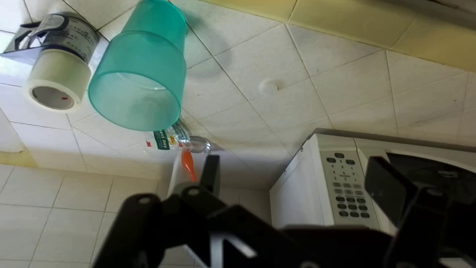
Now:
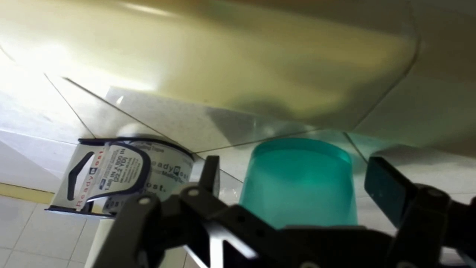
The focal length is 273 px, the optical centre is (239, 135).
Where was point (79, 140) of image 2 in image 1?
[21, 25]
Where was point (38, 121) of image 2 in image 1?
out of view
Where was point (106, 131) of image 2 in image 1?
[40, 12]
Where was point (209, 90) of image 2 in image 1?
out of view
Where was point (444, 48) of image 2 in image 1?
out of view
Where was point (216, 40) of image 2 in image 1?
out of view
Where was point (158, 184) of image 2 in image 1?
[74, 35]
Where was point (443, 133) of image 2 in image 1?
out of view
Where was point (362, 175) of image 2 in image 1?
[189, 35]
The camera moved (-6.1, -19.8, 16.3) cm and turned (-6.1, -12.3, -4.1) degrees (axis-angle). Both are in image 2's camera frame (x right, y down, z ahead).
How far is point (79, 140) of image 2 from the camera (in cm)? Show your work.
In image 1: (21, 25)
Lens distortion: small
Without the rotation = (21, 25) rotated by (6.1, 12.3, 4.1) degrees = (105, -6)
Disparity in y = -6 - 140 = -146 px
Pixels from centre = -6 - 135 = -141 px
Depth = (focal length × move down - pixels from centre × move ahead) / disparity = (273 × (-19.8) - (-141) × 16.3) / (-146) = (-5405.4 - (-2298.3)) / (-146) = -3107.1 / (-146) = 21.3 cm
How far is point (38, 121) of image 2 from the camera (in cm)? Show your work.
In image 1: out of view, so can't triangulate
Depth ≈ 19.6 cm
